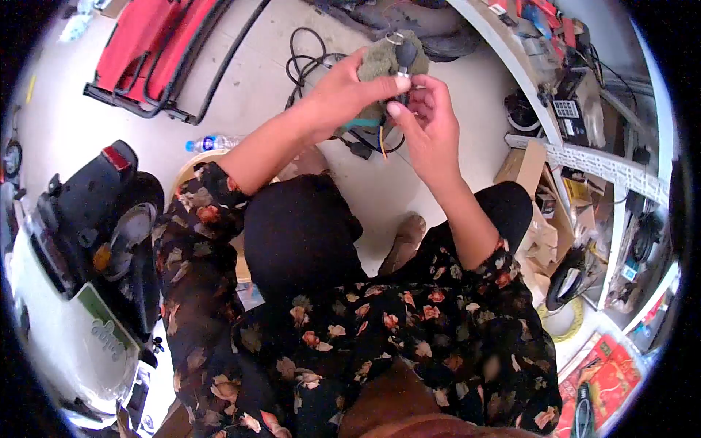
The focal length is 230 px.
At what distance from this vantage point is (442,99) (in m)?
0.205

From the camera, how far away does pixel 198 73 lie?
49.1cm

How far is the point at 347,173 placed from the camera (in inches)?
26.77

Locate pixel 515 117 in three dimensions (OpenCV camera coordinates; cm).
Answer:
(61.9, -34.0, 58.0)

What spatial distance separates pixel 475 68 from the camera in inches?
23.20

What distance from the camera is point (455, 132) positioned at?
0.219 metres

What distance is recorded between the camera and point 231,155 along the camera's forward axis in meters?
0.217

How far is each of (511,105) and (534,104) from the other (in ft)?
0.660

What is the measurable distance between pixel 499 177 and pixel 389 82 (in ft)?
2.356

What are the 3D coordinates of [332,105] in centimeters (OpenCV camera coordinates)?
(-1.0, -10.4, 20.3)

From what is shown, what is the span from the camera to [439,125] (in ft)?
0.694

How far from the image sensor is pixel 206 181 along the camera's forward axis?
21.3cm

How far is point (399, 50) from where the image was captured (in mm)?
192

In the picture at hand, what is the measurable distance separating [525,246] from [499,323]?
1000 millimetres

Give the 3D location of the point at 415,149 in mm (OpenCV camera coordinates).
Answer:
(80, -69, 236)
